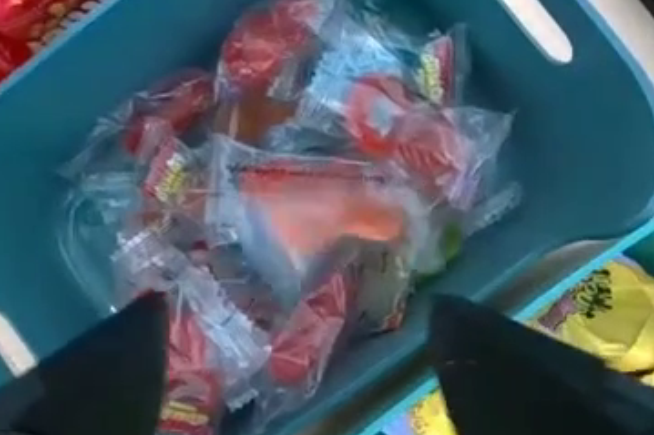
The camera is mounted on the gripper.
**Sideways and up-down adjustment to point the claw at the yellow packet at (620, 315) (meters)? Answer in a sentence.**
The end effector points straight at the yellow packet at (620, 315) after shifting 0.118 metres to the right and 0.049 metres down.

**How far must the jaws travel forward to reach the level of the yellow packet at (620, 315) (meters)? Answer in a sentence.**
Measured along the approach axis, the fingertips are short of the yellow packet at (620, 315) by 0.079 metres.

